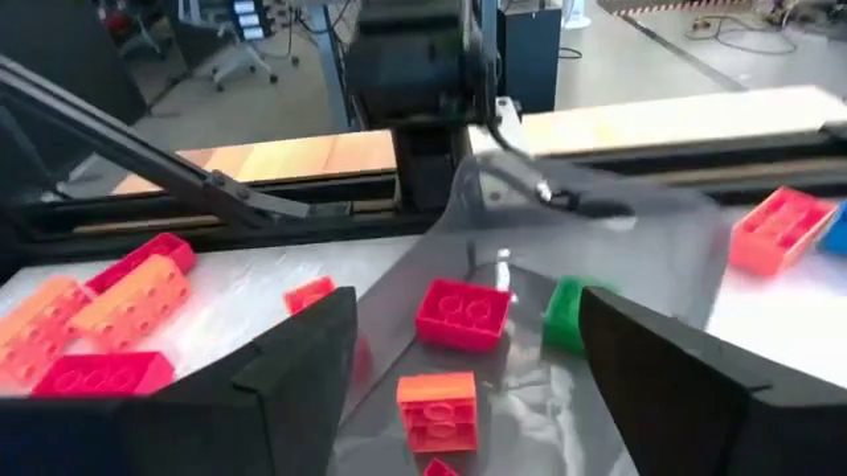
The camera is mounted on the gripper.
Which way would you flick the green block at x=567, y=312, right or left from the camera's view, to widen its gap to the orange block at x=437, y=403?
1) right
2) left
1
If the camera image were flipped horizontally, on which side of the orange block at x=437, y=403 would the green block at x=567, y=312 appear, left or right?
1) left
2) right
1
If the photo is revealed on screen with an upward wipe, which of the green block at x=567, y=312 or the orange block at x=437, y=403 shows up first?
1) the orange block
2) the green block
1
If y counts upward from the bottom of the image, does min(y of the red block at x=463, y=315, y of the orange block at x=437, y=403) equal the y of the red block at x=463, y=315?
1) no
2) yes
1
